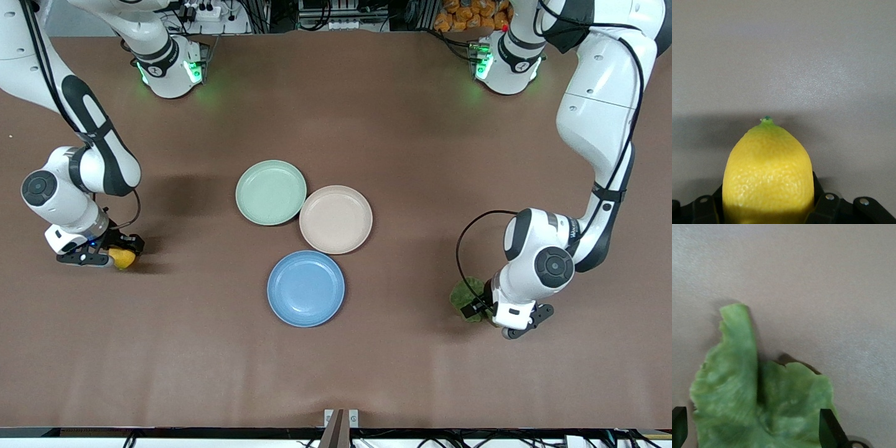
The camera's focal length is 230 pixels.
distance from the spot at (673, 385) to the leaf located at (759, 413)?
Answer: 6 cm
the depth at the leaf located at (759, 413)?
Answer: 16 cm
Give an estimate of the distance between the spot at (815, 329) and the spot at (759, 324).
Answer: 4 cm
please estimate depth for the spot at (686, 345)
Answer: 15 cm
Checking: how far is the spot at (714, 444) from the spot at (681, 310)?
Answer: 9 cm
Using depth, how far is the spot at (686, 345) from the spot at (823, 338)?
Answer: 9 cm
